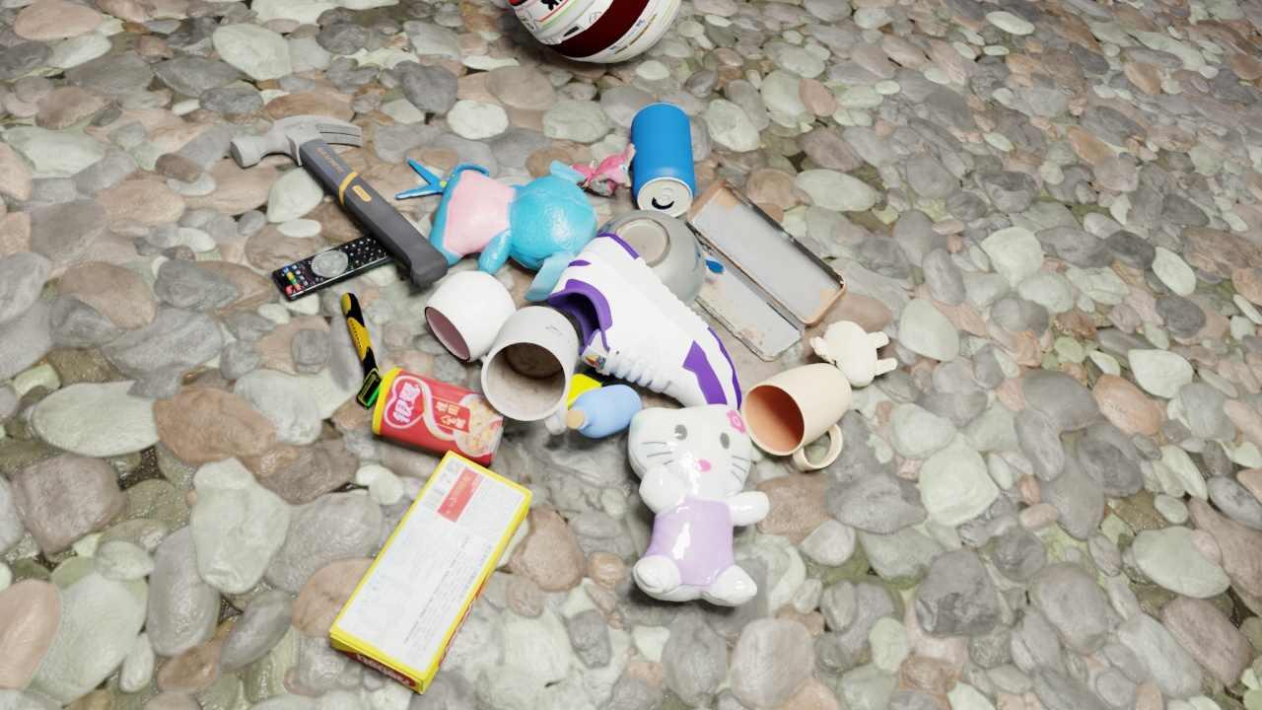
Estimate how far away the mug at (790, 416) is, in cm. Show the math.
Edges: (741, 408), (849, 407)
Physical size parallel to the image plane ≈ 11.6 cm
Size in the image = √((849 - 741)² + (408 - 407)²) = 108 px
Focal length ≈ 900 px
Distance from the camera = focal length × physical size / size in the image = 900 × 11.6 / 108 = 96.7 cm
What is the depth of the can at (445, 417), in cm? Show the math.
Edges: (376, 398), (501, 434)
Physical size parallel to the image plane ≈ 12.7 cm
Size in the image = √((501 - 376)² + (434 - 398)²) = 130 px
Distance from the camera = focal length × physical size / size in the image = 900 × 12.7 / 130 = 87.9 cm
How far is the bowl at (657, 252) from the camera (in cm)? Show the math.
Edges: (605, 222), (696, 296)
Physical size parallel to the image plane ≈ 13.5 cm
Size in the image = √((696 - 605)² + (296 - 222)²) = 117 px
Distance from the camera = focal length × physical size / size in the image = 900 × 13.5 / 117 = 103.8 cm
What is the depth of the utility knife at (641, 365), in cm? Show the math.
Edges: (584, 347), (718, 347)
Physical size parallel to the image plane ≈ 14.8 cm
Size in the image = 718 - 584 = 134 px
Distance from the camera = focal length × physical size / size in the image = 900 × 14.8 / 134 = 99.4 cm
